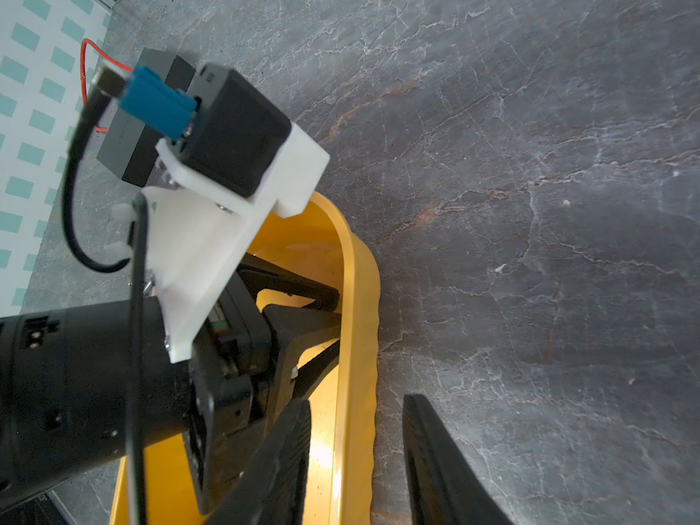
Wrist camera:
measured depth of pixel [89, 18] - 59.2 cm
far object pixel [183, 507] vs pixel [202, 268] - pixel [183, 507]
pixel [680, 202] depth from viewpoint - 13.9 cm
